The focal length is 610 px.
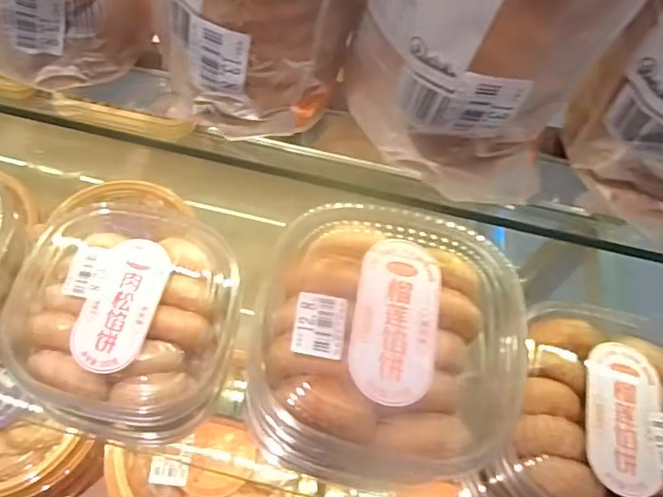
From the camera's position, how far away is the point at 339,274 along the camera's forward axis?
394 mm

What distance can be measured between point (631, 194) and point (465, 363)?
144mm

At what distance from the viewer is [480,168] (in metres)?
0.310

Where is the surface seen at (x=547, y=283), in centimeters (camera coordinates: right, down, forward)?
(27.7, 4.6, 83.6)

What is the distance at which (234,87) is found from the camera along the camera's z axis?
0.286 metres

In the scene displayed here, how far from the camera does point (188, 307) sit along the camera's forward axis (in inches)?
17.70

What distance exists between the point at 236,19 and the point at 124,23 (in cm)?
9.6

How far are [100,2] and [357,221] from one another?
0.208m

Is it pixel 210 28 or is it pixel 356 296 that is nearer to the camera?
pixel 210 28

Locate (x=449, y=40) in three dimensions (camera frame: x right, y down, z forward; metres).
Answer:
(0.046, -0.083, 0.246)

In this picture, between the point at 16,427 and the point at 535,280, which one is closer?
the point at 16,427

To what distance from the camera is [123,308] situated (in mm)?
428

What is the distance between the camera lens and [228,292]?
0.458 meters

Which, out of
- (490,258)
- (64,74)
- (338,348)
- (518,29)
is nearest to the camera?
(518,29)

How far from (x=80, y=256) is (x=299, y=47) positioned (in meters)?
0.260

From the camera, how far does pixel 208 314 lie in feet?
1.500

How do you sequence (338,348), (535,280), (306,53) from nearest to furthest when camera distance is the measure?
(306,53) → (338,348) → (535,280)

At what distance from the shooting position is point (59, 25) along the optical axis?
0.917 feet

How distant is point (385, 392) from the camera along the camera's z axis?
360mm

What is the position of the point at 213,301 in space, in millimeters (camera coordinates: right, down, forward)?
(-92, 41, 460)

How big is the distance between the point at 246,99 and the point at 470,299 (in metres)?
0.207

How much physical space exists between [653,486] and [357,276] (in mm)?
240

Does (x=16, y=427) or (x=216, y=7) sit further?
(x=16, y=427)
